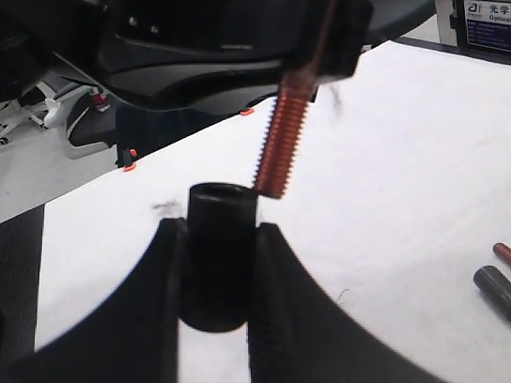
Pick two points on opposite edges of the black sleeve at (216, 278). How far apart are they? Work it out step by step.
Physical span: about 3.4 cm
Endpoints: (213, 332), (223, 183)
Span in the image = sqrt((223 - 213)^2 + (332 - 183)^2) = 149 px
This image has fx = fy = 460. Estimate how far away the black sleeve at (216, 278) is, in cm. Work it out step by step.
Distance from the camera = focal length * physical span / span in the image = 460 * 3.4 / 149 = 10.5 cm
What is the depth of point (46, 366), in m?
0.062
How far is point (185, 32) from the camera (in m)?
0.136
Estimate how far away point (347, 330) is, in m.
0.073
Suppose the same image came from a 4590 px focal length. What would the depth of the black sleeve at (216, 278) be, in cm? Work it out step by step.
Distance from the camera = focal length * physical span / span in the image = 4590 * 3.4 / 149 = 104.7 cm
